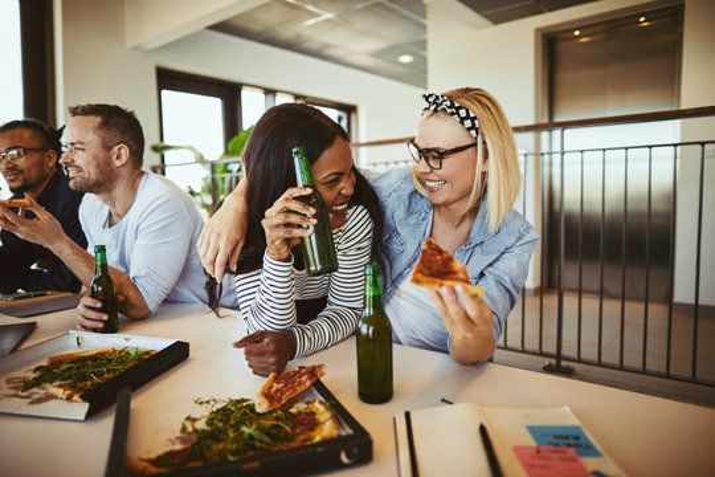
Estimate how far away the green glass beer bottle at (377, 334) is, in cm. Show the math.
Endpoints: (373, 262), (375, 404)
True size ≈ 28.5 cm
Size in the image = sqrt((375 - 373)^2 + (404 - 262)^2) = 142 px
Focal length ≈ 440 px
Depth = focal length * true size / size in the image = 440 * 28.5 / 142 = 88.3 cm
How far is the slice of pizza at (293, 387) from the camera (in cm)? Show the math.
Endpoints: (255, 408), (323, 364)
True size ≈ 15.9 cm
Size in the image = sqrt((323 - 255)^2 + (408 - 364)^2) = 81 px
Depth = focal length * true size / size in the image = 440 * 15.9 / 81 = 86.4 cm
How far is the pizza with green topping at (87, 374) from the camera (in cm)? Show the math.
Endpoints: (31, 370), (155, 354)
True size ≈ 29.2 cm
Size in the image = sqrt((155 - 31)^2 + (370 - 354)^2) = 125 px
Depth = focal length * true size / size in the image = 440 * 29.2 / 125 = 102.8 cm
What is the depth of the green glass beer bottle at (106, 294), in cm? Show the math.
Endpoints: (95, 245), (109, 332)
True size ≈ 27.3 cm
Size in the image = sqrt((109 - 95)^2 + (332 - 245)^2) = 88 px
Depth = focal length * true size / size in the image = 440 * 27.3 / 88 = 136.5 cm
